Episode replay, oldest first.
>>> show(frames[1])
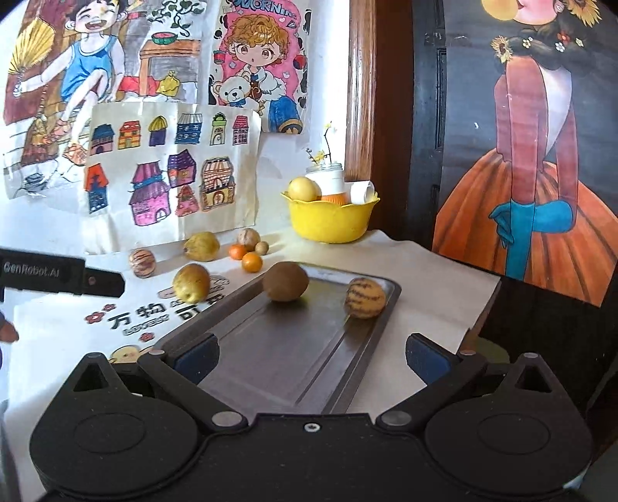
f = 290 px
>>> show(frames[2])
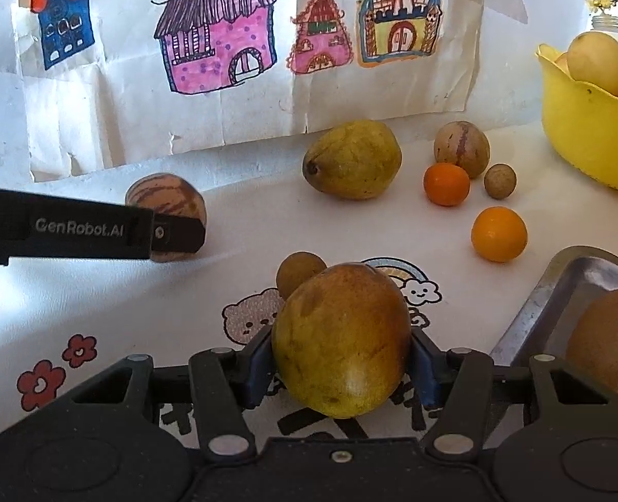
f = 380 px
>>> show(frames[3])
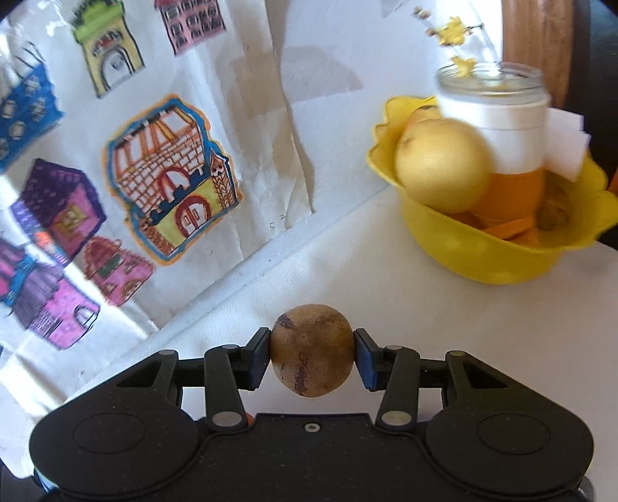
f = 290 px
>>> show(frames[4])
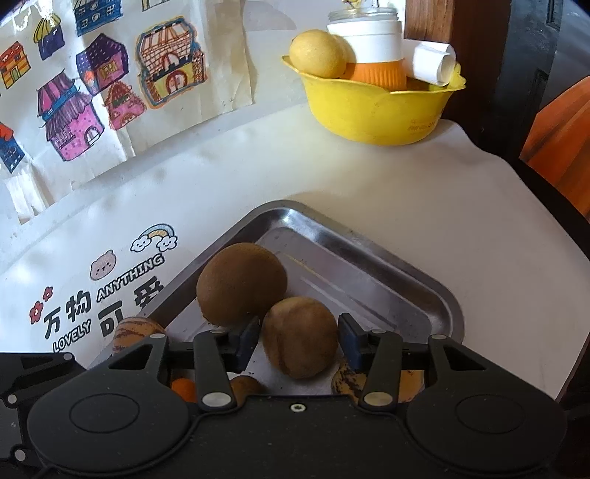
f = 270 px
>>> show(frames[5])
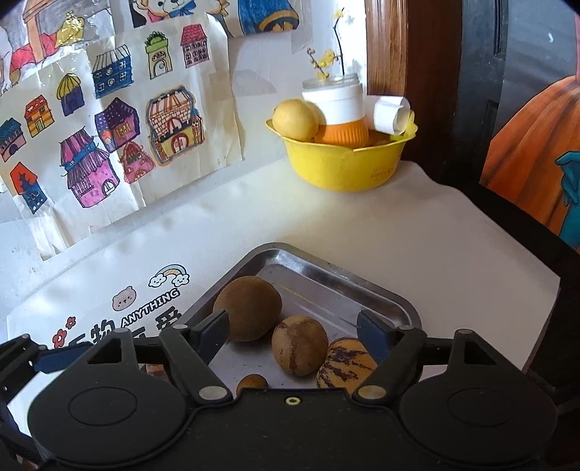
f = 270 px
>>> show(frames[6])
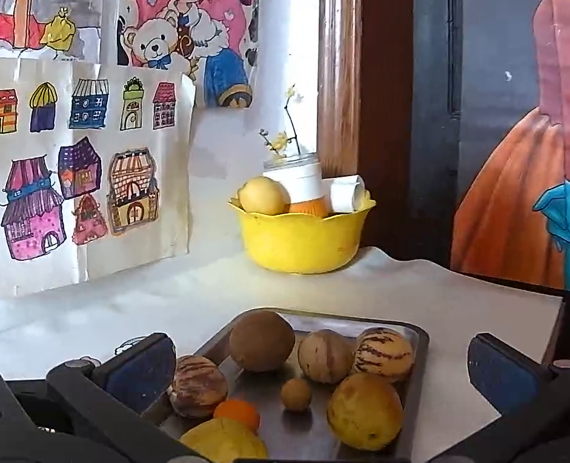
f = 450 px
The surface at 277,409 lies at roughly 35cm from the camera.
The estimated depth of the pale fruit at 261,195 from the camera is 59cm.
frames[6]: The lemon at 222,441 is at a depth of 24cm.
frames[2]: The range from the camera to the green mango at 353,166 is 24cm.
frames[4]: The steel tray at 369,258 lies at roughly 21cm from the camera.
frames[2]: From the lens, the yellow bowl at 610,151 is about 25cm away.
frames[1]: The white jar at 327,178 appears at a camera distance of 58cm.
